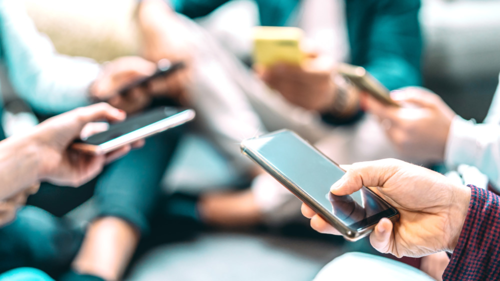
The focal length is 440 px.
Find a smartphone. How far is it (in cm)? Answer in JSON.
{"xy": [317, 182], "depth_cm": 38.1}
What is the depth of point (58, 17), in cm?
69.7
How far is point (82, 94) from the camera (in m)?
0.67
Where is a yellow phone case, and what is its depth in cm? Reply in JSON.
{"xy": [277, 45], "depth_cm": 69.1}
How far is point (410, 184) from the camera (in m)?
0.36
